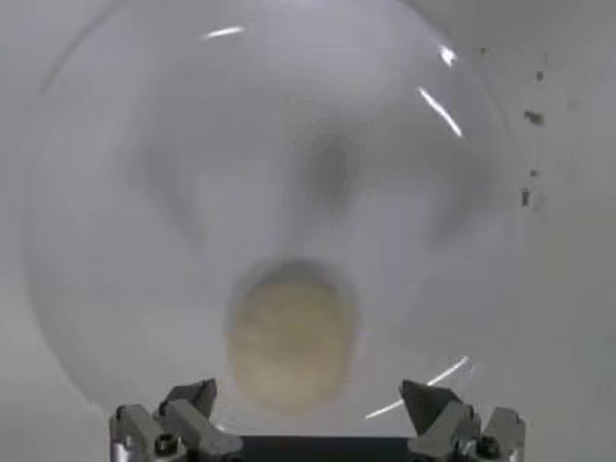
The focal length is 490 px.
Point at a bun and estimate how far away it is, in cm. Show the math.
Pixel: (290, 345)
Opposite edges: (290, 281), (290, 412)
Size in the image = 412 - 281 = 131 px
Actual size ≈ 8.8 cm
Distance = focal length · actual size / size in the image = 490 · 8.8 / 131 = 32.9 cm
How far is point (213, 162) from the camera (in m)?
0.312
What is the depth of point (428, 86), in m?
0.322
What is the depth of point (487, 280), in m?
0.336
